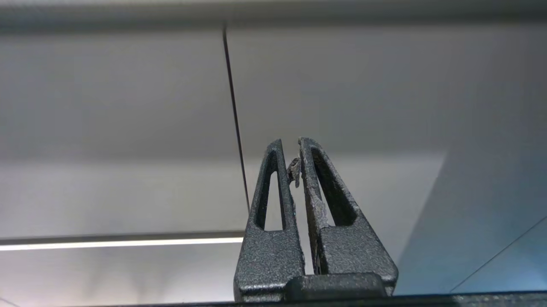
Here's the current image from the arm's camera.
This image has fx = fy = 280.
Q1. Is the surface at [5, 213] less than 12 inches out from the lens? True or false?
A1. False.

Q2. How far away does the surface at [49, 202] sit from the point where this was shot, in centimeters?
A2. It's 37.3 centimeters away.

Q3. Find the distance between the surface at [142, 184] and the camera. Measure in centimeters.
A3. It's roughly 35.2 centimeters from the lens.

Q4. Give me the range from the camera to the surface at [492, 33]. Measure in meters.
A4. It's about 0.227 meters away.

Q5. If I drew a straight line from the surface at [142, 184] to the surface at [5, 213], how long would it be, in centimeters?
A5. The distance is about 22.2 centimeters.

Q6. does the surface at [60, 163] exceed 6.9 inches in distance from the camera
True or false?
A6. True.

